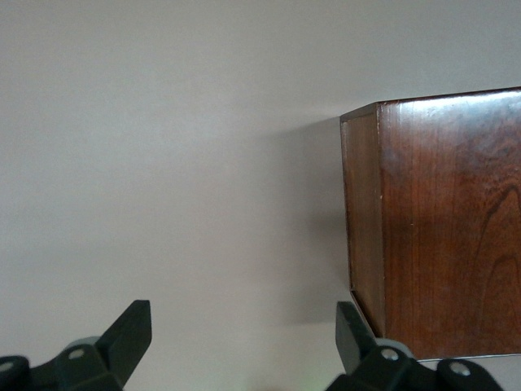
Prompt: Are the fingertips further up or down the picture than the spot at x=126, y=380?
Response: The fingertips are further up in the picture.

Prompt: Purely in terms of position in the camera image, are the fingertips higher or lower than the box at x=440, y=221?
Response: In the camera image, the fingertips appear lower than the box at x=440, y=221.

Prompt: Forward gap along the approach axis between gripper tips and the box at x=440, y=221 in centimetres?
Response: Around 22.3 centimetres forward.

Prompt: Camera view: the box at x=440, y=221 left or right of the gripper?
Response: Right, that's it.

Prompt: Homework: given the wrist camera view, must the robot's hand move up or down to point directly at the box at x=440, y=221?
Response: Go up.

